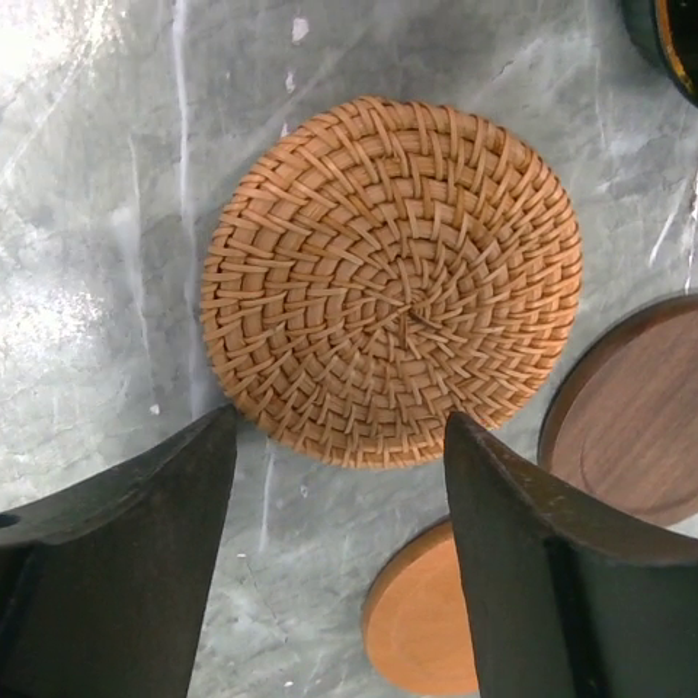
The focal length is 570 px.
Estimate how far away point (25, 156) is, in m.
0.11
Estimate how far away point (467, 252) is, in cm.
13.9
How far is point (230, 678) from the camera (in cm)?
19.9
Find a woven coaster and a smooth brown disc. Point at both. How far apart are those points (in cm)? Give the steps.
Woven coaster: pixel (394, 265), depth ~ 13.7 cm
Smooth brown disc: pixel (669, 410), depth ~ 18.2 cm
Offset across the image ~ 10.0 cm
Depth offset = 18.2 - 13.7 = 4.5 cm
Total distance = sqrt(offset across the image**2 + depth offset**2) = sqrt(10.0**2 + 4.5**2) = 11.0 cm
